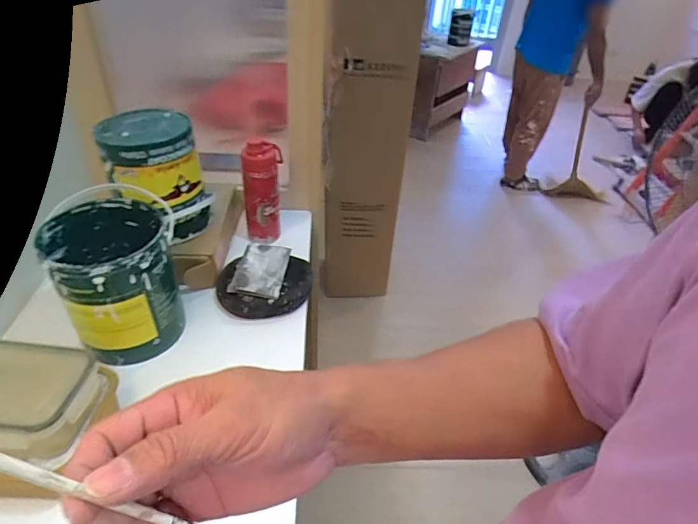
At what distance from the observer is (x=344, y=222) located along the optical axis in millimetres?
1619

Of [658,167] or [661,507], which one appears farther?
[658,167]

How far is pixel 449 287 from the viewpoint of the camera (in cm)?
201.1

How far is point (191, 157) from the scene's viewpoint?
785 millimetres

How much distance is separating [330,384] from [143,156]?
0.59 m

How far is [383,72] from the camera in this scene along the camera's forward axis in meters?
1.26

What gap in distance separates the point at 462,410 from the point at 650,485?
139 mm

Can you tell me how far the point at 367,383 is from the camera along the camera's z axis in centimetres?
29.3

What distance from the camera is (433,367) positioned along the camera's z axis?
13.07 inches

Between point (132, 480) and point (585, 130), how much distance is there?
8.726 feet

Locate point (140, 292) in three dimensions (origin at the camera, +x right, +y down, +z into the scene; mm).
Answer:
(-293, 42, 642)

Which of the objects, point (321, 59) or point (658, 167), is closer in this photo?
point (321, 59)

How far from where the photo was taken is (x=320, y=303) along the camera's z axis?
1837 millimetres

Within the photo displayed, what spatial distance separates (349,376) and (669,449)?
0.550 feet

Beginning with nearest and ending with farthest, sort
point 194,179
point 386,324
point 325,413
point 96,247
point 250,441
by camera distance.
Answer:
point 250,441 → point 325,413 → point 96,247 → point 194,179 → point 386,324

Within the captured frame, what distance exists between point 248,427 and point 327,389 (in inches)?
2.28

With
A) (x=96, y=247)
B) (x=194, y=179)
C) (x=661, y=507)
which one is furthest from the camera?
(x=194, y=179)

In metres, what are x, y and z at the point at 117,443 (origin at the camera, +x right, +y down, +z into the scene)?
(-0.116, 0.091, 0.229)

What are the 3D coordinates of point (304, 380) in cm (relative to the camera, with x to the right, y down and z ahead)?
(-2.6, 6.9, 26.8)

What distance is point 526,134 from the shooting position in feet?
7.22

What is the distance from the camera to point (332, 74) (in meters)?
1.24

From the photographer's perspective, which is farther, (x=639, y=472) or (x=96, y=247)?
(x=96, y=247)

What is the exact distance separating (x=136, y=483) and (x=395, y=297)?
5.658 ft
